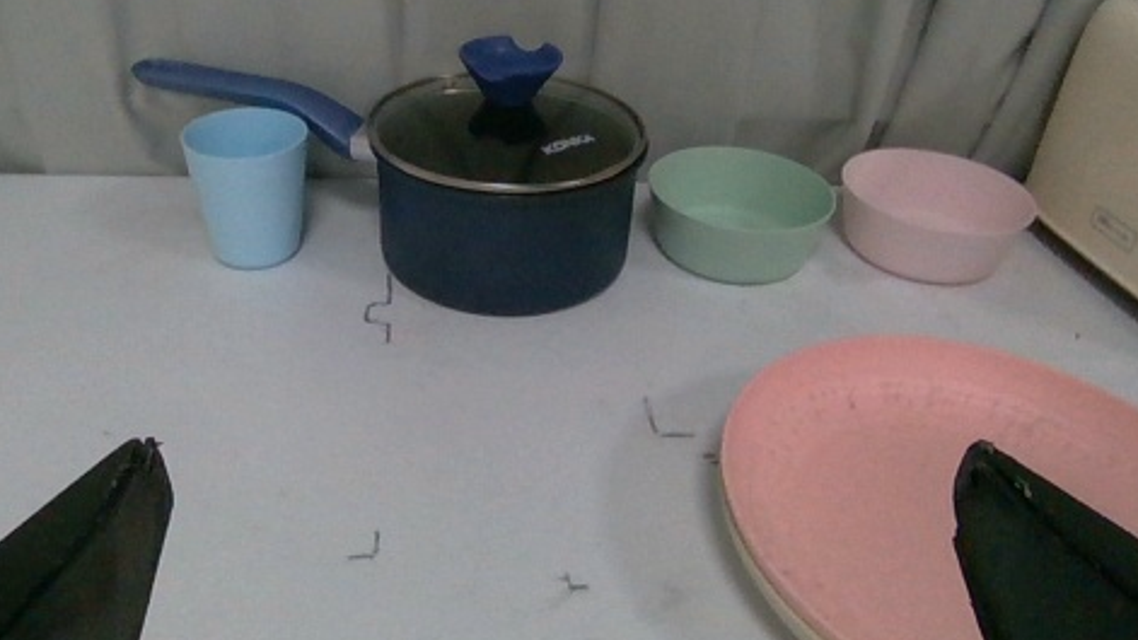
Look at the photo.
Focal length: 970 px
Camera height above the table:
32.7 cm
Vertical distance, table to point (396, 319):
0.0 cm
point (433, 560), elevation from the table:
0.0 cm
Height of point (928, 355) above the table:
3.3 cm
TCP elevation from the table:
25.7 cm
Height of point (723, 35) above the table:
12.7 cm
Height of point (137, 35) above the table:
12.3 cm
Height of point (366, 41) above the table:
12.0 cm
